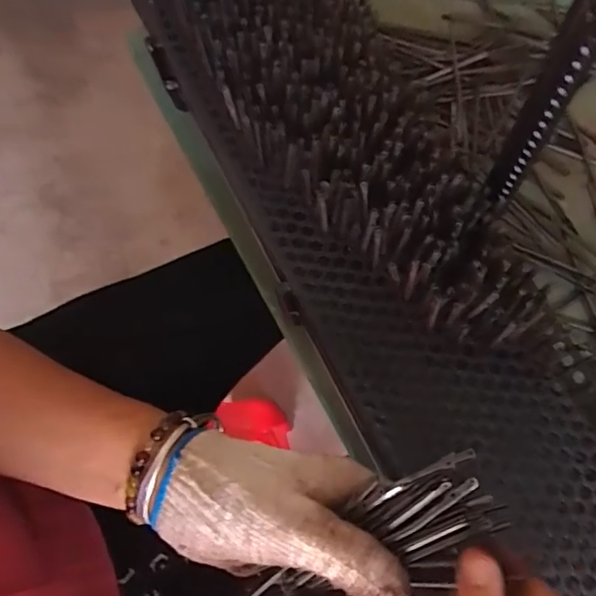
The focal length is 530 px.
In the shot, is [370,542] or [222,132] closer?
[370,542]

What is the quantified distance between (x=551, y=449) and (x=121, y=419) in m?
0.24

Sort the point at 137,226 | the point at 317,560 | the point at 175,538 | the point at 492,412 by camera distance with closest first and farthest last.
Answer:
the point at 317,560 → the point at 175,538 → the point at 492,412 → the point at 137,226

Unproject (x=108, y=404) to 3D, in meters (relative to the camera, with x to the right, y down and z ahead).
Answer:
(-0.090, 0.054, 0.277)

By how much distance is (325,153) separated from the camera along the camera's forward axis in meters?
0.32

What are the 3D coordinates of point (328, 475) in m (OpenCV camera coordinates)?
(0.016, 0.086, 0.250)

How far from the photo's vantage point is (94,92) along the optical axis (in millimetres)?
1286

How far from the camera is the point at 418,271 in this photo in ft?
0.97

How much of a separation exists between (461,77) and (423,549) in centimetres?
38.2

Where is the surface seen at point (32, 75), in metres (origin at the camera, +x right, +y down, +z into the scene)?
(-0.553, -0.472, 1.293)

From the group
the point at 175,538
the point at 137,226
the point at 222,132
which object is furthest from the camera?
the point at 137,226

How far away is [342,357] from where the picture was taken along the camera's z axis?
1.051ft

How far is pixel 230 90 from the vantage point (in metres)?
0.35

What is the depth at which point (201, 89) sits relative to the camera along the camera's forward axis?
1.436 ft

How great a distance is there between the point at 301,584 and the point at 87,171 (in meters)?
1.17

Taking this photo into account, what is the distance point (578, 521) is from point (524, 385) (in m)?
0.08

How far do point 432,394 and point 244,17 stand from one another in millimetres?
262

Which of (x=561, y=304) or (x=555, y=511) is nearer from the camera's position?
(x=555, y=511)

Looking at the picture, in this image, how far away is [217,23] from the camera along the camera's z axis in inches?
14.28

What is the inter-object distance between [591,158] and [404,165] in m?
0.23

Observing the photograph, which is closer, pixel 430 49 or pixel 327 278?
pixel 327 278

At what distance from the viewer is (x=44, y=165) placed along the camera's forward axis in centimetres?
127.6

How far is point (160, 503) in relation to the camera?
0.25 m
